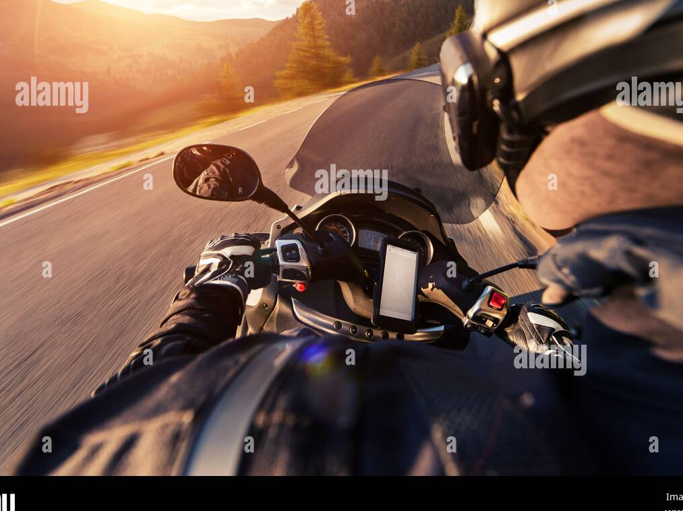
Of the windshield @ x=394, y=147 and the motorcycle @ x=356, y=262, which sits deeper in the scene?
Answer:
I think the windshield.
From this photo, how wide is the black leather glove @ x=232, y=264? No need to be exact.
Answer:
It's about 14 cm across.
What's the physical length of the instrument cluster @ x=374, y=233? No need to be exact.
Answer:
26 cm, roughly.
